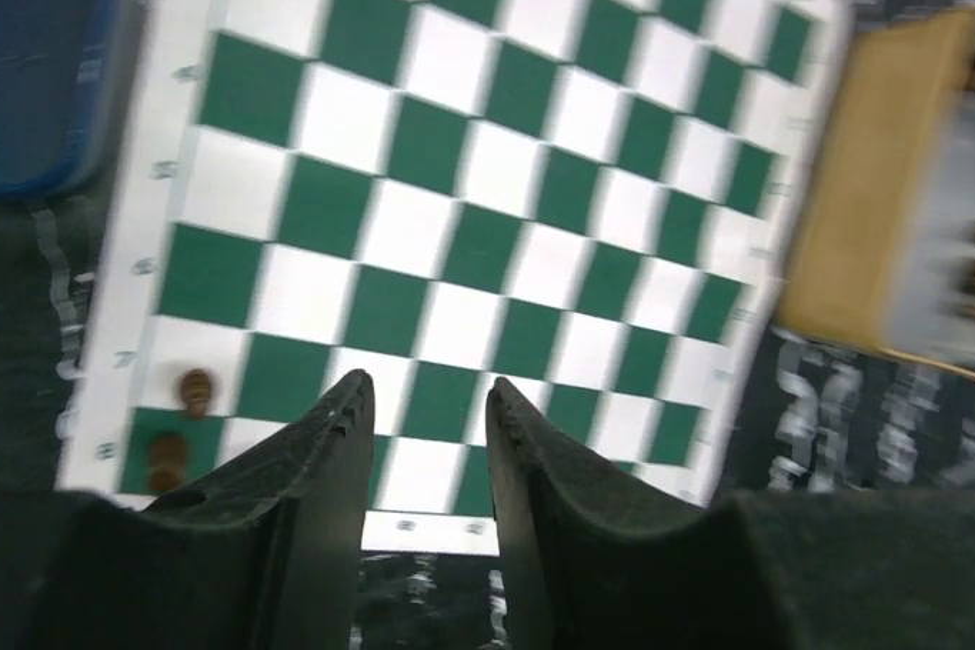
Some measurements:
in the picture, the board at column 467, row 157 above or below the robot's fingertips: above
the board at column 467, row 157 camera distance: 10.7 inches
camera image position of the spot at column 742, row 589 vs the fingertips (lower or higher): lower
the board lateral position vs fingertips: right: 0.6 inches
